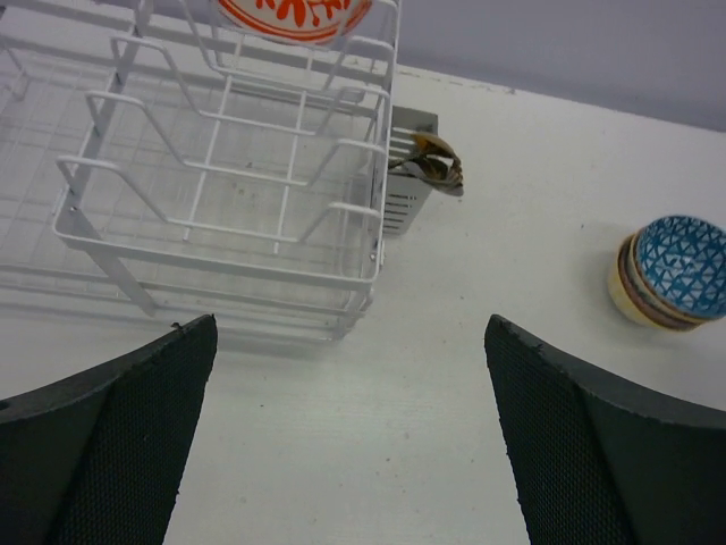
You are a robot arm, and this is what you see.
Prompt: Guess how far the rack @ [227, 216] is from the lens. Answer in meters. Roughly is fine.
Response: About 0.47 m

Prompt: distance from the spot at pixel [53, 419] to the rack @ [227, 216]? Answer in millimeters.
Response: About 427 mm

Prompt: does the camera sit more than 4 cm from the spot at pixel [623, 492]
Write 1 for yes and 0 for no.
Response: 1

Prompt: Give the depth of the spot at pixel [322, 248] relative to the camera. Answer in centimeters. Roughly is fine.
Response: About 48 cm

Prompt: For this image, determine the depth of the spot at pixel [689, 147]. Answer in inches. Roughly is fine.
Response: About 26 in

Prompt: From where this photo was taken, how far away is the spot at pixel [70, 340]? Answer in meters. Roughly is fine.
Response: About 0.40 m

